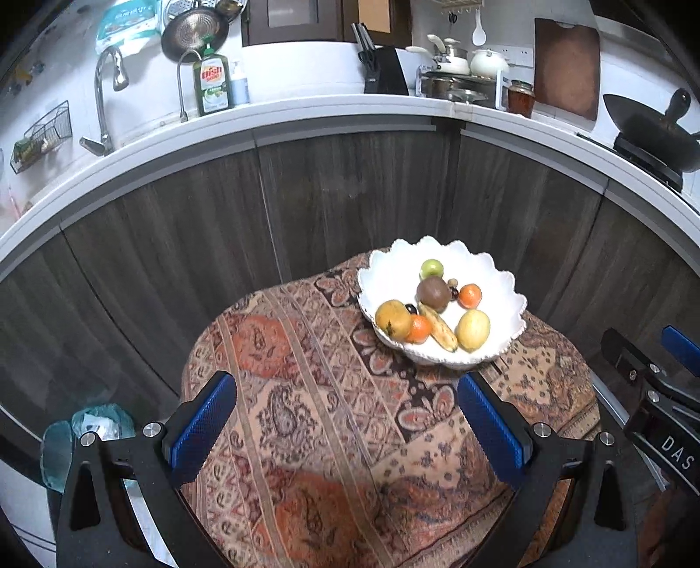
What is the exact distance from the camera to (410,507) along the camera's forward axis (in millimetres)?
231

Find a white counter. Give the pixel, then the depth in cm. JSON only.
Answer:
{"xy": [306, 114], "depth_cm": 36.5}

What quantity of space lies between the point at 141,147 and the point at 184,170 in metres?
0.091

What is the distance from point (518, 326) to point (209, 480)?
1.581 ft

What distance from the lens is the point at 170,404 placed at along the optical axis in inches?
24.91

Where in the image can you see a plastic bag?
[60,456]

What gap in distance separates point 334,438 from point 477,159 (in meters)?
0.598

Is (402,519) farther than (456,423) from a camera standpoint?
No

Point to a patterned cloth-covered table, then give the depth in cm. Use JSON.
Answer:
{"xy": [306, 393], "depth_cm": 35.2}

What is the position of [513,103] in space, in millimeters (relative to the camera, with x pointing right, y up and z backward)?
(582, 677, -622)

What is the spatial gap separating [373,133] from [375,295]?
31.8cm

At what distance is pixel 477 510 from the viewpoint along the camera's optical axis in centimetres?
21.3

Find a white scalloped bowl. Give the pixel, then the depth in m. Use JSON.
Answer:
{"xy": [503, 302], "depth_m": 0.417}

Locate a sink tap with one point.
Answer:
[100, 97]

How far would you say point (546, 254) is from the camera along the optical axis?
1.383 feet

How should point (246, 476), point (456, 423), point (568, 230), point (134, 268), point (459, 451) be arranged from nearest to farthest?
point (246, 476) < point (459, 451) < point (456, 423) < point (568, 230) < point (134, 268)

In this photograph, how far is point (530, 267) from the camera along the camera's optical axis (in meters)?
0.468

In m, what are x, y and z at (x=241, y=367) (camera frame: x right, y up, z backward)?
(-0.161, -0.108, -0.381)

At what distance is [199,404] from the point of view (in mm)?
81

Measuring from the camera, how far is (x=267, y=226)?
1.591 ft

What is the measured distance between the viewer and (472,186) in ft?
1.756

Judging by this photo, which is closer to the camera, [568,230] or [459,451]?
[459,451]
